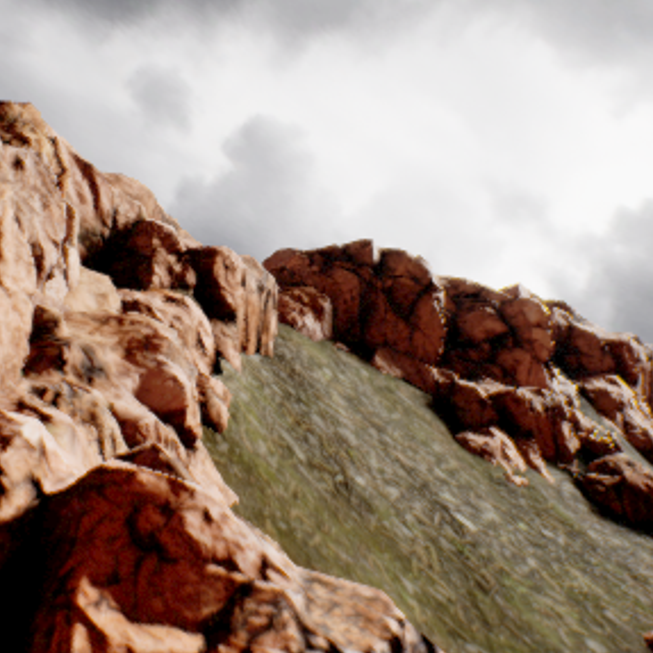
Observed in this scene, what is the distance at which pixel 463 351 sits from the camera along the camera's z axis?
7463cm

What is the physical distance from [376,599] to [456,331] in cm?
6271

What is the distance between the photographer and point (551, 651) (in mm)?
36104

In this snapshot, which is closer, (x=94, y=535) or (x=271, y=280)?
(x=94, y=535)

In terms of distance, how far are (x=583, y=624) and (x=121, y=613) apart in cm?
3328

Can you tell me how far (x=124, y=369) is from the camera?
1086 inches

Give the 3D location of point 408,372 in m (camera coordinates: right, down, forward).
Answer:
(6.64, 3.44, 64.20)

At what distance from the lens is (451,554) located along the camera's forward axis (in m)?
39.8

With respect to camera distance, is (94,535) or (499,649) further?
(499,649)

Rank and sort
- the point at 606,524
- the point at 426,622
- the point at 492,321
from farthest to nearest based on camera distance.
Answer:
the point at 492,321
the point at 606,524
the point at 426,622

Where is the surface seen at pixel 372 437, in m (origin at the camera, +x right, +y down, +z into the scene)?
(2.57, 6.56, 47.29)

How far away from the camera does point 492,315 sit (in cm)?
7643

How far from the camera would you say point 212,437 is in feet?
109

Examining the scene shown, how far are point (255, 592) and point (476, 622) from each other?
24.4 m

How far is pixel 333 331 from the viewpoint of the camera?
61.1 meters

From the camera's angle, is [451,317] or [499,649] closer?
[499,649]

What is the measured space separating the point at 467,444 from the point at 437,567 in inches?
808

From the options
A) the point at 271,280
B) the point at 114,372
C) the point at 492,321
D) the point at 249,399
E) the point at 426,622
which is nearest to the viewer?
the point at 114,372

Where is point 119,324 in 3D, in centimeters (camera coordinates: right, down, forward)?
(-876, -17, 3020)

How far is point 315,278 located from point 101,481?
5271 centimetres

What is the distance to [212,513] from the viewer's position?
47.3ft

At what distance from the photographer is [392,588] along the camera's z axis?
110 feet

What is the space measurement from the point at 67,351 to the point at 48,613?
1409 cm
